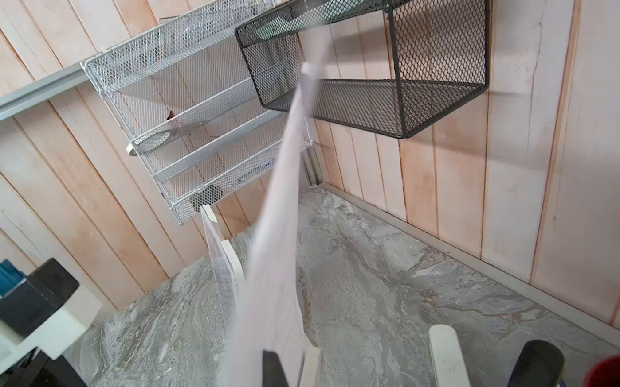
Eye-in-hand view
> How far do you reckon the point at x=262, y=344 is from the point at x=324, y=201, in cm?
63.1 cm
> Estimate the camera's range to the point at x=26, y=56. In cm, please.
44.1 cm
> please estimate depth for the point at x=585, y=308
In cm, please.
39.5 cm
